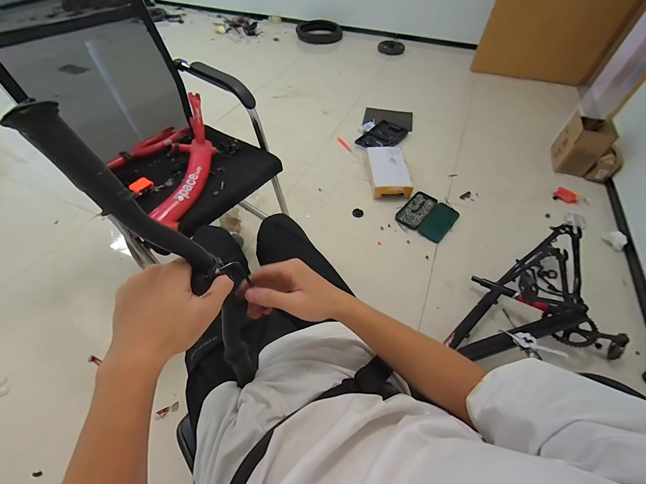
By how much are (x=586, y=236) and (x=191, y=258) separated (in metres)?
1.747

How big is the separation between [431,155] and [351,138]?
50.0 centimetres

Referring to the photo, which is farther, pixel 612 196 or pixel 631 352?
pixel 612 196

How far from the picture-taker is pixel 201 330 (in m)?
0.267

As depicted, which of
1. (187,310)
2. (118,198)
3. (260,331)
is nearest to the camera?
(118,198)

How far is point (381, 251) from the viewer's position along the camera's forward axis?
129.6cm

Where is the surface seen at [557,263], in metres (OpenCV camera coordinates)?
(0.988, 0.089, 1.178)

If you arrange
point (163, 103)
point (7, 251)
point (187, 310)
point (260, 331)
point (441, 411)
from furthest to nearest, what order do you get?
point (163, 103) > point (7, 251) > point (260, 331) > point (441, 411) > point (187, 310)

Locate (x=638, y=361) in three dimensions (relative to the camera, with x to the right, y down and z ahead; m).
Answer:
(1.124, 0.426, 0.996)

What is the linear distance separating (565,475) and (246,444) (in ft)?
0.967

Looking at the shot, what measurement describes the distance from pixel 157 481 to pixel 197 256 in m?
0.857

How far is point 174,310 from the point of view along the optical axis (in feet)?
0.857

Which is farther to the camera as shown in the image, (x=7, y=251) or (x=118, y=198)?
(x=7, y=251)

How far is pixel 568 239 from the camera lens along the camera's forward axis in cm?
109.2

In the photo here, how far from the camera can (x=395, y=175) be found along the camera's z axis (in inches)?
59.55

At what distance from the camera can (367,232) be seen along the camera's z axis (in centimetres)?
134.6

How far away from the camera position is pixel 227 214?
4.197 feet

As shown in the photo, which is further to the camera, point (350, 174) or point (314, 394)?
point (350, 174)

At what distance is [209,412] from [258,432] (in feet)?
0.328

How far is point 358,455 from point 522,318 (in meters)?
1.119

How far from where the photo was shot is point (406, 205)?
1425mm

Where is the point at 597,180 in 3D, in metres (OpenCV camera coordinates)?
(1.458, -0.325, 1.484)

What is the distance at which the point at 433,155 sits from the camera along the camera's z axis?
5.234 feet
